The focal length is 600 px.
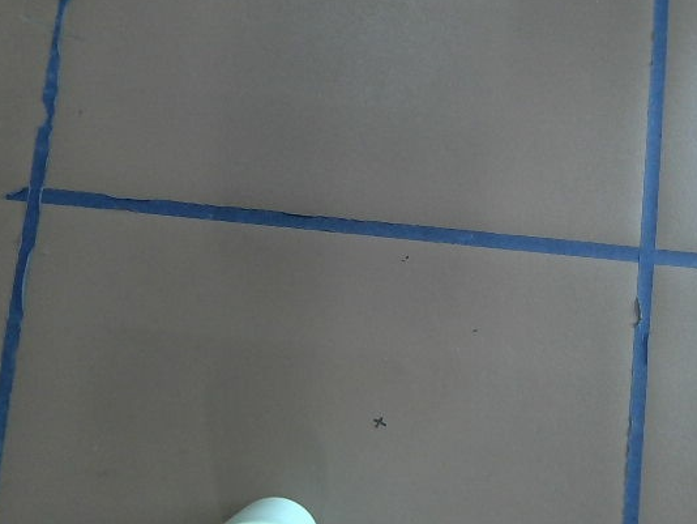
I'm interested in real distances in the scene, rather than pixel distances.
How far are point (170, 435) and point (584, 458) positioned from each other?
0.262 m

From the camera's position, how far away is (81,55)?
0.404 metres

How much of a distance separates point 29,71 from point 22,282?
13.9 cm

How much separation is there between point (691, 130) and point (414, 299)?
0.721ft

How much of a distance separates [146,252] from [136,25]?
0.498ft

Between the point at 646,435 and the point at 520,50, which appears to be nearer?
the point at 646,435

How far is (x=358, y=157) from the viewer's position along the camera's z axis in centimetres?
39.7

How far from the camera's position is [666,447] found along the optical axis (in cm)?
37.8

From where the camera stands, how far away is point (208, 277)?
389mm

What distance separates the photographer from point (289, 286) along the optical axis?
389mm

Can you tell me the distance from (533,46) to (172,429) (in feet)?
1.126

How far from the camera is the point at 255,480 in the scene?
0.376 metres

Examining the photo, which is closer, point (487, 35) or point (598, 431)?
point (598, 431)

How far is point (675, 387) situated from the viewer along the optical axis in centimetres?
38.2

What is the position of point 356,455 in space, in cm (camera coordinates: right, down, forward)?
(0.5, 12.2, 37.8)

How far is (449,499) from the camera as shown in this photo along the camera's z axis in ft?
1.230

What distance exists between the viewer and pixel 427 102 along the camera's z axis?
15.79 inches

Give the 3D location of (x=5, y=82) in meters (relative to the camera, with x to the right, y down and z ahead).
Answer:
(-0.223, -0.117, 0.402)

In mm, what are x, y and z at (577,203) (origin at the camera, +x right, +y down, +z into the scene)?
(151, -39, 394)

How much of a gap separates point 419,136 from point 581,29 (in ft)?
0.439

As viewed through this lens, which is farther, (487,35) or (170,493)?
(487,35)
